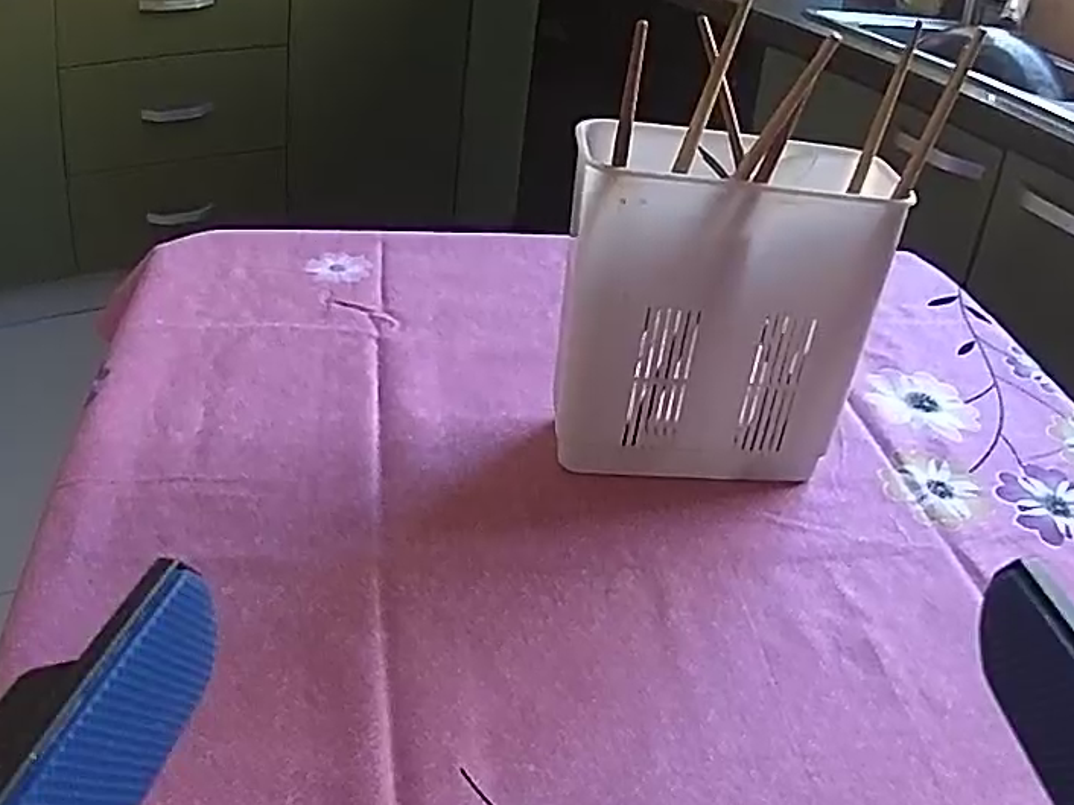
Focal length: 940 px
Q: Any idea how wide the white utensil holder at (718,308) is? Report lengths in meters.
A: roughly 0.137 metres
Q: i need the depth for the white utensil holder at (718,308)
Report lengths in meters.
A: roughly 0.401 metres
